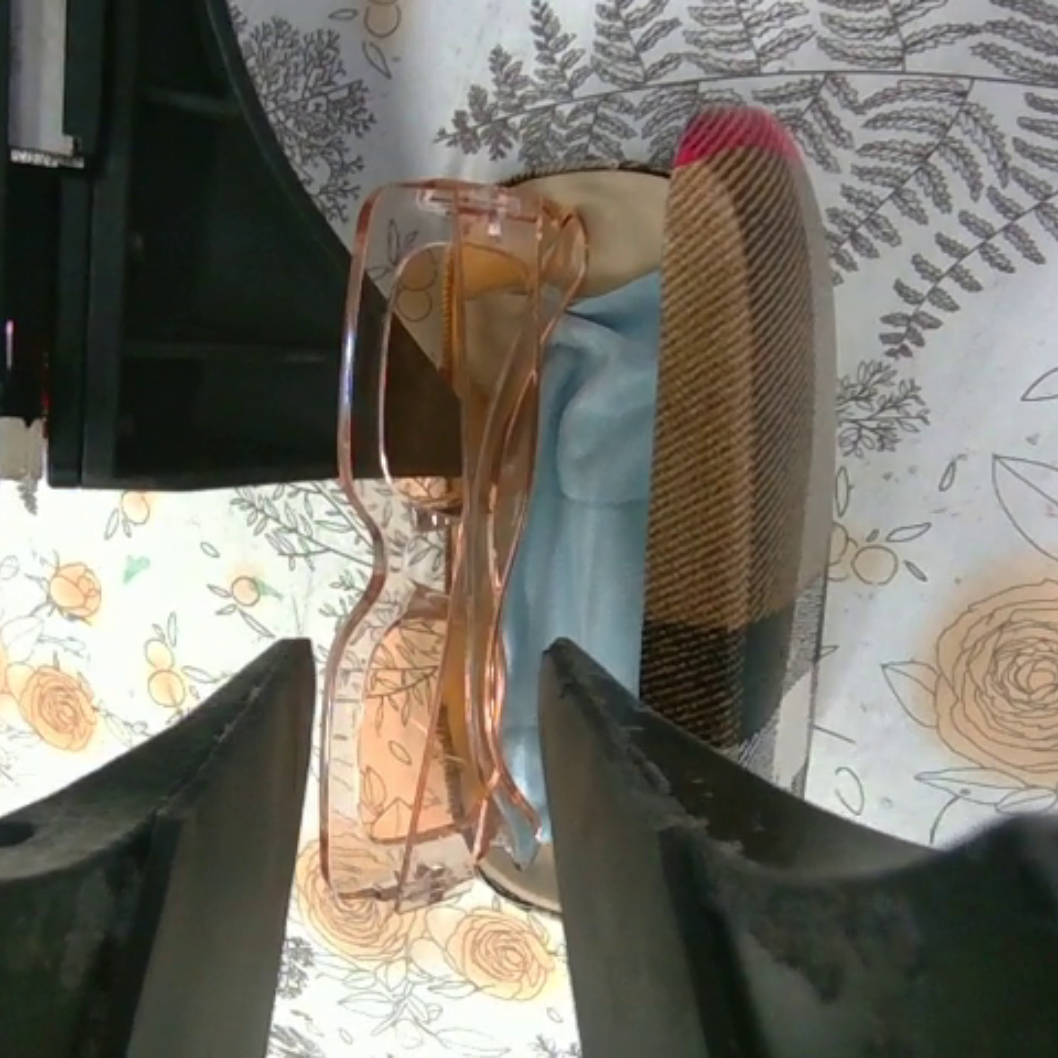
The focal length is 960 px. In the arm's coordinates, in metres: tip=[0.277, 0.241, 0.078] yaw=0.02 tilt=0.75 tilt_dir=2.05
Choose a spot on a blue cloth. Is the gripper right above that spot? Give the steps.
Blue cloth: at (578, 574)
Where the gripper would land: (527, 574)
Offset right in the picture ≈ 0.011 m
Offset up in the picture ≈ 0.001 m
Picture right, in the arm's axes = (cos(yaw), sin(yaw)) = (cos(0.02), sin(0.02)) = (1.000, 0.020)
Picture up, in the arm's axes = (-sin(yaw), cos(yaw)) = (-0.020, 1.000)
Move = offset right × picture right + offset up × picture up = 0.011 × (1.000, 0.020) + 0.001 × (-0.020, 1.000) = (0.011, 0.001) m
Goal = tip + move = (0.277, 0.241) + (0.011, 0.001) = (0.288, 0.242) m
Length of the move = √(0.011² + 0.001²) = 0.011 m
Lined up (within 0.02 m)? 0.011 < 0.02, so yes
